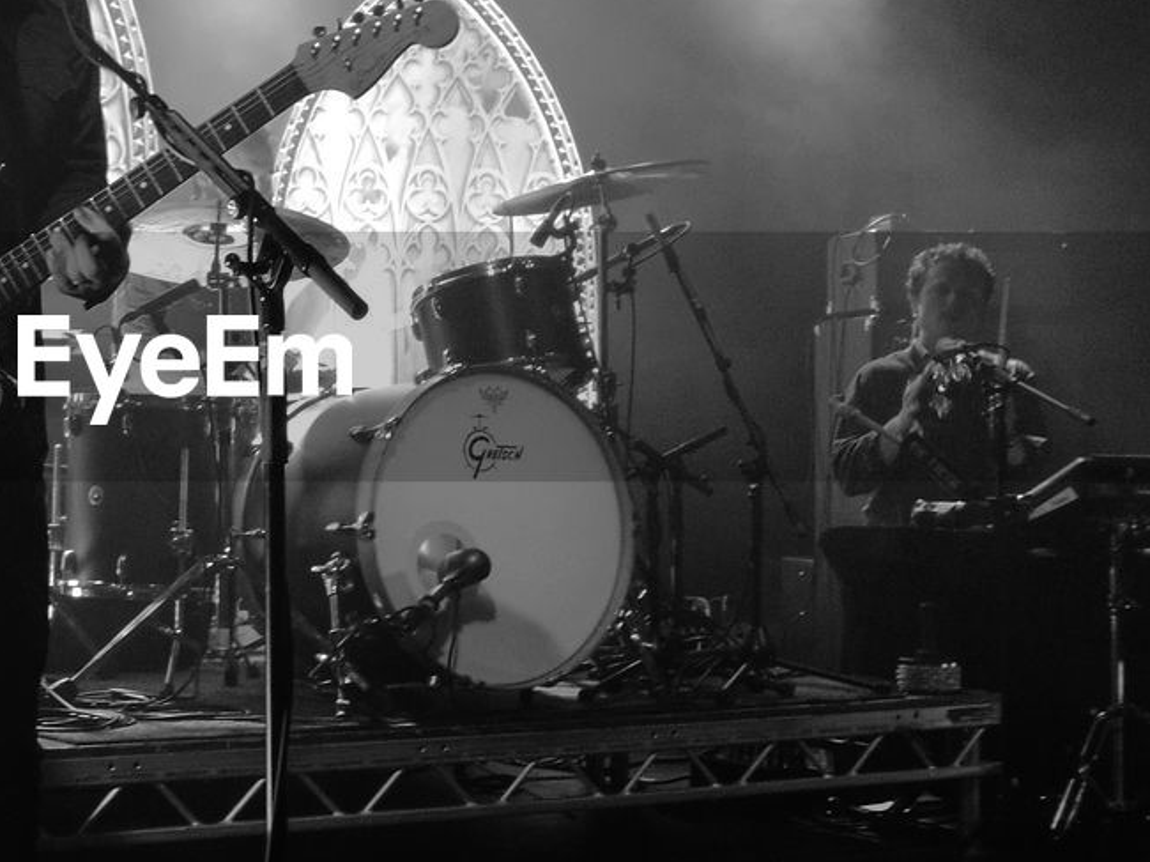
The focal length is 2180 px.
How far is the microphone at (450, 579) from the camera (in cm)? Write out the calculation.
Edge pixels: (417, 564), (492, 564)
True size across the view ≈ 18.2 cm
Apparent size = 492 − 417 = 75 px
Depth = focal length × true size / apparent size = 2180 × 18.2 / 75 = 529.0 cm
